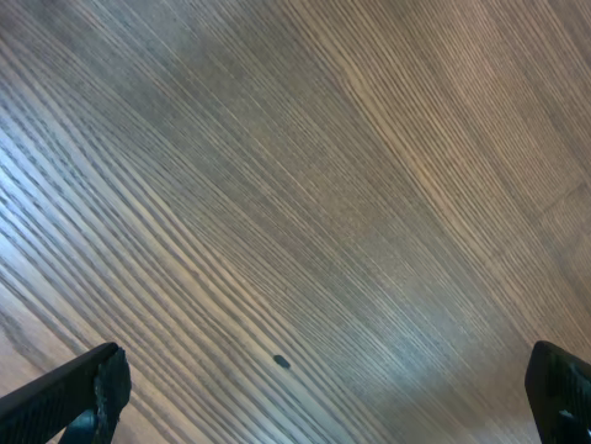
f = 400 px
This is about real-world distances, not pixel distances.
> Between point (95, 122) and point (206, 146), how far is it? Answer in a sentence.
My estimate is 5.8 cm.
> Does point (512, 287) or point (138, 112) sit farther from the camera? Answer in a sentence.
Point (512, 287) is the farther one.
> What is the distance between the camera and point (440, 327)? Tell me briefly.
27.3 cm or so.
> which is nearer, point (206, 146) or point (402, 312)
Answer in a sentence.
The closer one is point (206, 146).
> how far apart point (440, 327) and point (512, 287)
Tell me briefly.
About 6.1 cm, straight-line.
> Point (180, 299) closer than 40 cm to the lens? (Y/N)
Y.
